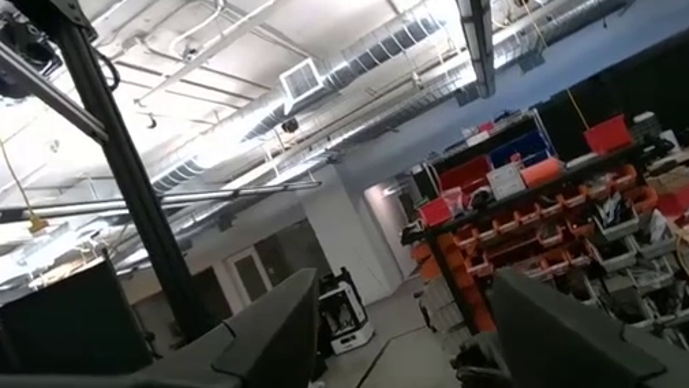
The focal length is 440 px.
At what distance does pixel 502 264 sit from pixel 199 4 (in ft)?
7.981

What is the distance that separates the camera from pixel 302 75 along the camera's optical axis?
3.897 meters

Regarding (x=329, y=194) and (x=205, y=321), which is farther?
(x=329, y=194)

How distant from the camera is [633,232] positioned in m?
1.747

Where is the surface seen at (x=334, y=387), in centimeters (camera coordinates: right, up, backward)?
(-8.9, -183.8, -410.4)

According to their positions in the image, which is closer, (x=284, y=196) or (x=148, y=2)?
(x=148, y=2)

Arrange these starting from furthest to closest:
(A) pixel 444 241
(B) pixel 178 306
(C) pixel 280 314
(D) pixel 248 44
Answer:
(D) pixel 248 44
(A) pixel 444 241
(B) pixel 178 306
(C) pixel 280 314

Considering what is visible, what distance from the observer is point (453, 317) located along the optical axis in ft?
8.255

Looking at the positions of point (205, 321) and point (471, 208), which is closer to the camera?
point (205, 321)

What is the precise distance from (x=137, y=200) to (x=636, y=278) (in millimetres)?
1912

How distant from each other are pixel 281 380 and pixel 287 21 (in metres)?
3.630

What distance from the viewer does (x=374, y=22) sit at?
3.841 m

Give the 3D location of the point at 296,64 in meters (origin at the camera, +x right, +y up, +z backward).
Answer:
(-0.431, 1.171, -4.064)

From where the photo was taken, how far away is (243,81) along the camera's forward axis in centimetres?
399.7

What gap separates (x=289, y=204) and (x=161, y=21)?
3089mm

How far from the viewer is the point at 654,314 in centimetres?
174.2

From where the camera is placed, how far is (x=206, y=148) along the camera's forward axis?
4.390 meters

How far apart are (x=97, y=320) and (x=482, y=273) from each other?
1.697 meters

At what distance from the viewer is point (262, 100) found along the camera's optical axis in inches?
166.59

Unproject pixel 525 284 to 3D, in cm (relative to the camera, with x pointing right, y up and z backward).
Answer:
(3.8, -1.9, -9.0)

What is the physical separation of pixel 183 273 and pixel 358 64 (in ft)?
11.249

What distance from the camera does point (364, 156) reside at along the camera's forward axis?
5614mm

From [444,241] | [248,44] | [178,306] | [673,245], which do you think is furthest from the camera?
[248,44]
